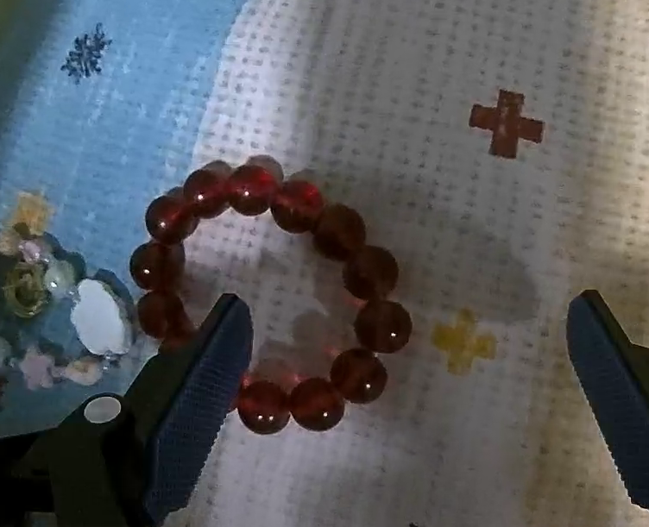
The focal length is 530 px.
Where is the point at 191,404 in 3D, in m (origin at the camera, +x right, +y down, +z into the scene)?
(-0.024, 0.026, 0.091)

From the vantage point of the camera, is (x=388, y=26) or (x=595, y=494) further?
(x=388, y=26)

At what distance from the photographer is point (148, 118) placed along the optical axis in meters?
0.150

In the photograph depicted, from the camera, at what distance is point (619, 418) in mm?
83

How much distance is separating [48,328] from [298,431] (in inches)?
3.24

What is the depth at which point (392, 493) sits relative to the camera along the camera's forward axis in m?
0.123

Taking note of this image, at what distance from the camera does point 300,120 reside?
5.53 inches

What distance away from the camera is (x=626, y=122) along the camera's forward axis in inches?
4.90

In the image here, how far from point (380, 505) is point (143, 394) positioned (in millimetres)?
68

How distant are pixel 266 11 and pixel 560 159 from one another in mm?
97

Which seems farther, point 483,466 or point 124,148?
point 124,148

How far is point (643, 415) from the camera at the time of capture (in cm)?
7.3

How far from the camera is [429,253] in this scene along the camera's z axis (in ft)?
0.426

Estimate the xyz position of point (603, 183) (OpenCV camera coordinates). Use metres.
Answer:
(0.072, -0.019, 0.124)

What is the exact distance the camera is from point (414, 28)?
5.43 inches

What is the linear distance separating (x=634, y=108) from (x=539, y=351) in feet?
0.239

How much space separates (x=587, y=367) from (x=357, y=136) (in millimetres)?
81

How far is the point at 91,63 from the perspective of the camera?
15.9 centimetres

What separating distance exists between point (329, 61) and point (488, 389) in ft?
0.319

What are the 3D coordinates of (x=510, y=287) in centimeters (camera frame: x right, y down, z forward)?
(4.5, 0.7, 12.5)
